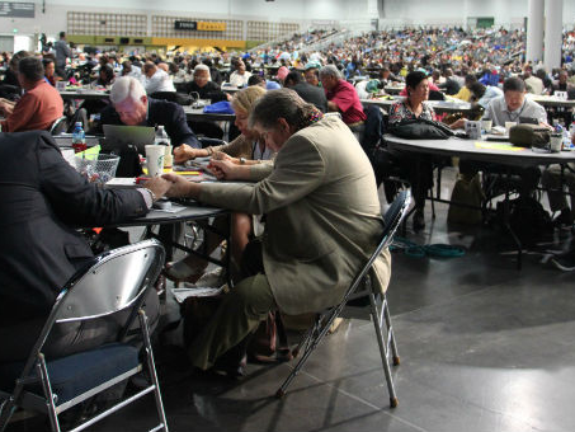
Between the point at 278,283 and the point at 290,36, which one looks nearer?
the point at 278,283

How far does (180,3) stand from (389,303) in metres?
31.9

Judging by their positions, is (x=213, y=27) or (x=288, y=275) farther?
(x=213, y=27)

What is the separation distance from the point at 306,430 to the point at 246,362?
1.90ft

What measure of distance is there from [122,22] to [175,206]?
1236 inches

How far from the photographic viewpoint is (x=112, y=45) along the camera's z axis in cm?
3151

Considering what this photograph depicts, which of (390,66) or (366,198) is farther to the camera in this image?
(390,66)

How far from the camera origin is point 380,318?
2605mm

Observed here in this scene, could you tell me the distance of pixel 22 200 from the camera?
74.7 inches

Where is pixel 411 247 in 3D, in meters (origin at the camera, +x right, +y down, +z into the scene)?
(0.86, 0.21, 4.79)

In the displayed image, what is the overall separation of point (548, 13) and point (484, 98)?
12015mm

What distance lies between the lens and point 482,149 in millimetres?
4486

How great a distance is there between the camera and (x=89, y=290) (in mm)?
1840

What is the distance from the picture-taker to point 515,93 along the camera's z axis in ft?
18.1

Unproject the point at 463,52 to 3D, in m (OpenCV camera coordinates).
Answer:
(7.32, -6.77, 28.85)

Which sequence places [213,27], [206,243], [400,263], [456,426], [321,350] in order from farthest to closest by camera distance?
[213,27]
[400,263]
[206,243]
[321,350]
[456,426]

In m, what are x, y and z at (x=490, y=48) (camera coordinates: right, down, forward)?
(8.29, -6.82, 28.42)

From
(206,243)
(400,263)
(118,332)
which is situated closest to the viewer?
(118,332)

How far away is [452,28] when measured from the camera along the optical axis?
32.4m

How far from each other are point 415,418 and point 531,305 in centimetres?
154

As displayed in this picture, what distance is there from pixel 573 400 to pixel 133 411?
1.67 meters

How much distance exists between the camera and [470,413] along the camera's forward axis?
101 inches

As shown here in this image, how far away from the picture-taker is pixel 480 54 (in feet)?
91.5
